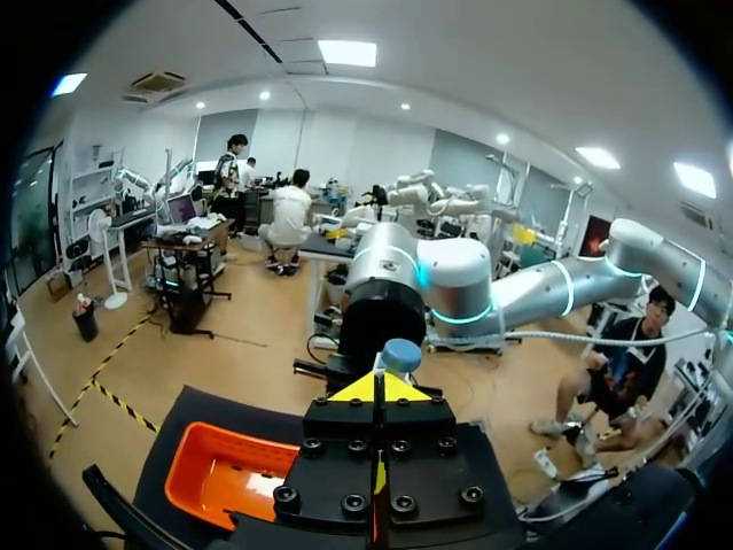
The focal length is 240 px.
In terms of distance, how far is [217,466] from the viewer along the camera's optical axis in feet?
0.860

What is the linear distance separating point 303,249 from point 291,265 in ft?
5.119

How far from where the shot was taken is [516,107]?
6.979 feet

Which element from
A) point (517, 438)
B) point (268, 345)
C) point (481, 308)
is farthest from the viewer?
point (268, 345)

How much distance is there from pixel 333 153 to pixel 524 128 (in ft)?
11.265

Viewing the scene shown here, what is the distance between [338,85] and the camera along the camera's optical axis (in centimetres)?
266.5

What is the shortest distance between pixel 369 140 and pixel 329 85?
1.680 metres

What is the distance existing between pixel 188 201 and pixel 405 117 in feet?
13.230

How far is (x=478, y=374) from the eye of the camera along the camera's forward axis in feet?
5.396

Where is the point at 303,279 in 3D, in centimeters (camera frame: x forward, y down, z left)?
(267.6, 4.8, 70.8)

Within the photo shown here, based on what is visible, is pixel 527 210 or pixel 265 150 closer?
pixel 265 150

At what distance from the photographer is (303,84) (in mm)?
2639

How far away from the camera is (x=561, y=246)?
3388 millimetres

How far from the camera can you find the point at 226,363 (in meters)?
1.375

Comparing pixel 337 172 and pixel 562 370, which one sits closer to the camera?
pixel 562 370

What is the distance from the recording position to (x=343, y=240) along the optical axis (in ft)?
4.902

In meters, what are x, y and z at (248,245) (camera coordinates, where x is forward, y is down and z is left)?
(3.219, -0.444, 1.708)

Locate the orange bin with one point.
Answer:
[223, 482]
